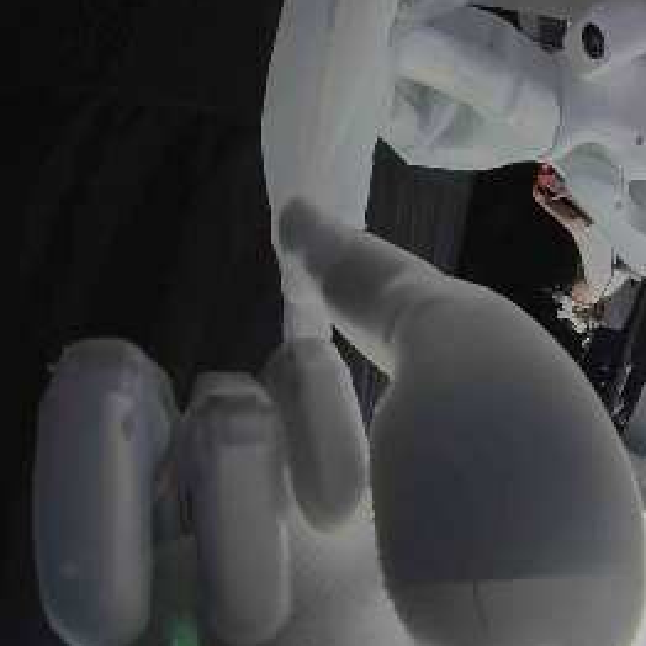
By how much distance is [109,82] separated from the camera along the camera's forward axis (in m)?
0.389

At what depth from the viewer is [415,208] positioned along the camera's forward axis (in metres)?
1.576

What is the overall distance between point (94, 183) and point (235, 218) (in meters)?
0.300

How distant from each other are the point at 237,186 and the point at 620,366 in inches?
33.30

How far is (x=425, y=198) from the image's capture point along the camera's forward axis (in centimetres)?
164.3

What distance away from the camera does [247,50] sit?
56.2 centimetres

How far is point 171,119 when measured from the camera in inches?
19.46

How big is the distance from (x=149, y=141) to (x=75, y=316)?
0.817 ft

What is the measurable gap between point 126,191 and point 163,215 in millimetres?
81

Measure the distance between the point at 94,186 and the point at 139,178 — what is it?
76mm

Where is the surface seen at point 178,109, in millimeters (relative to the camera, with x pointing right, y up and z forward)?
(-250, 289, 498)

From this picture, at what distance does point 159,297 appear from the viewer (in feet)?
1.888

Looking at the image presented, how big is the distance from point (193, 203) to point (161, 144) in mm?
111

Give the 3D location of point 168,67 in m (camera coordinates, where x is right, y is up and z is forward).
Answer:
(-0.259, 0.332, 0.457)

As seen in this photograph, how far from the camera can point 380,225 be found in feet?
4.361

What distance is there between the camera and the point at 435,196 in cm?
176.0

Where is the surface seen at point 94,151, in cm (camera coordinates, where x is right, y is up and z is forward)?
(-34.1, 20.3, 40.8)

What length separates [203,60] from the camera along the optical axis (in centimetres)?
50.0
